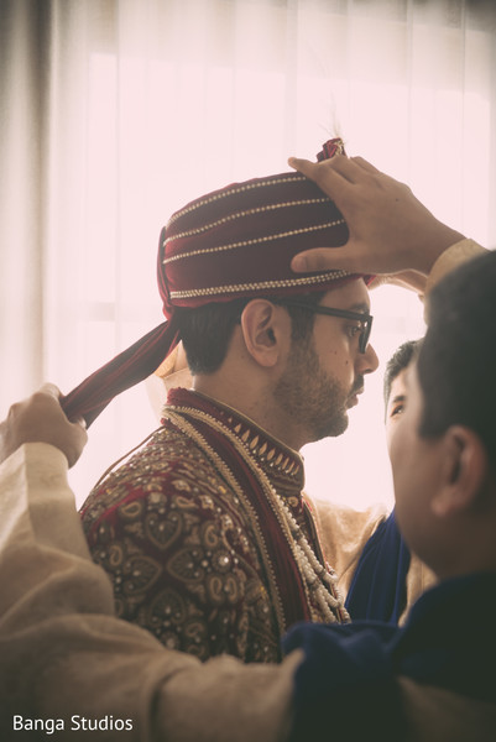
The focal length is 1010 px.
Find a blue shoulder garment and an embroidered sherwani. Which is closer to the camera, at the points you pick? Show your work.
Blue shoulder garment: at (381, 576), depth ≈ 125.7 cm
Embroidered sherwani: at (210, 536), depth ≈ 88.4 cm
Compare the depths: 88.4 < 125.7
Answer: embroidered sherwani
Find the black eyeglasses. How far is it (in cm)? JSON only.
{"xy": [345, 315], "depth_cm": 108.9}
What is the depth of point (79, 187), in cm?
174.1
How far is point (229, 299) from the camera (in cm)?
106.2
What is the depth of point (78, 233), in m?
1.736
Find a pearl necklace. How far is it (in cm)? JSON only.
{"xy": [286, 521], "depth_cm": 102.6}
